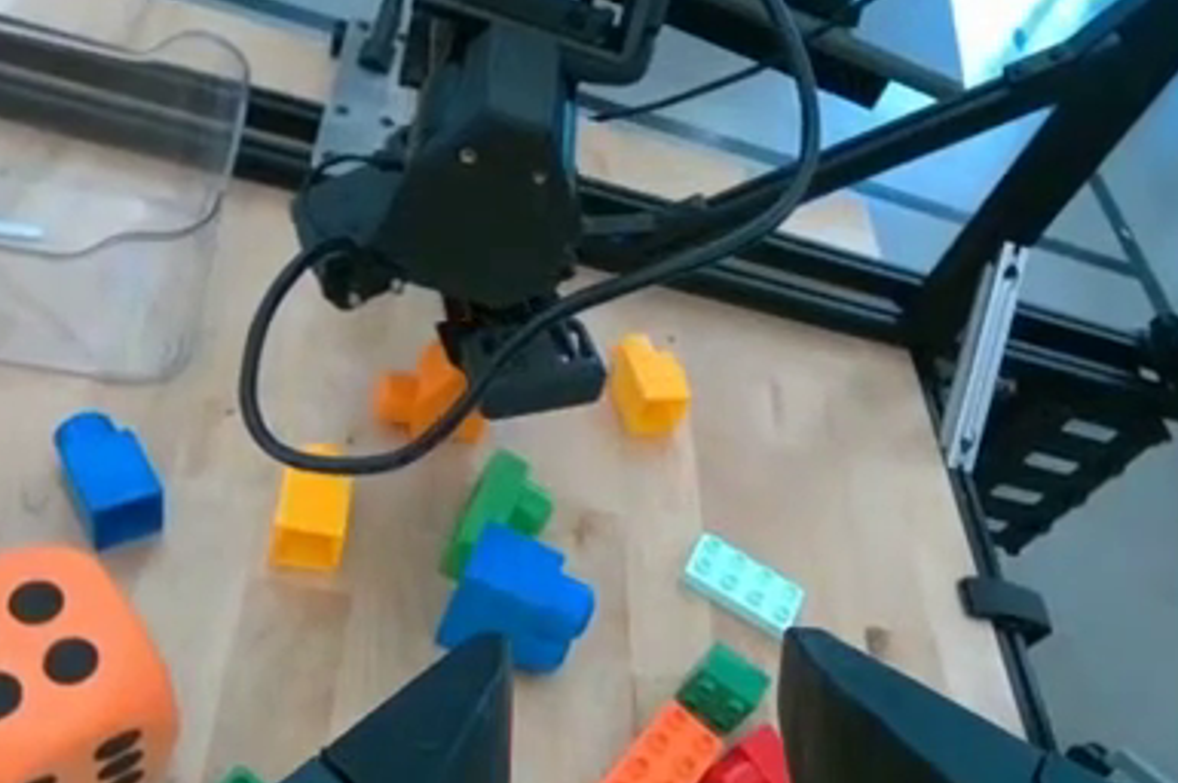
The depth of the blue brick @ <105, 466> is 43.0cm.
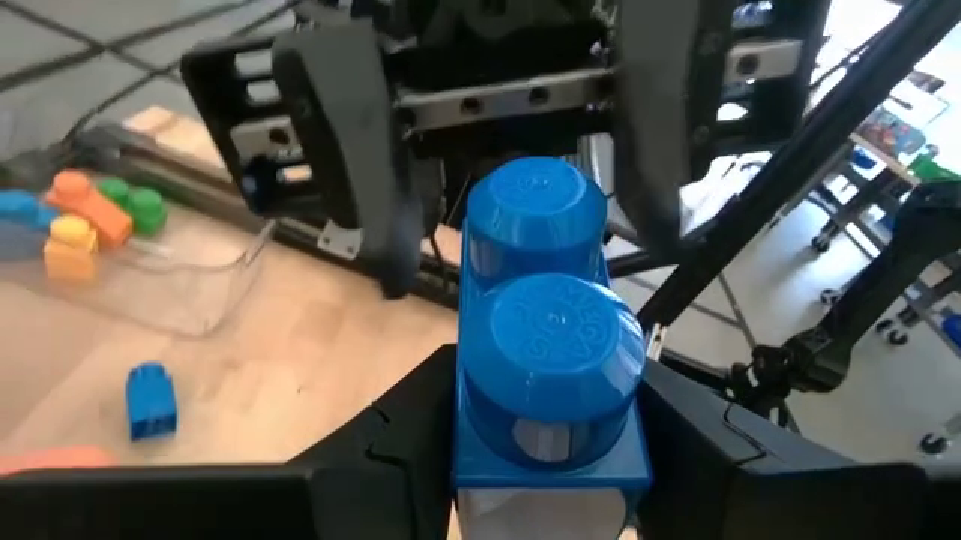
The depth of the yellow brick @ <68, 261> is 44.0cm.
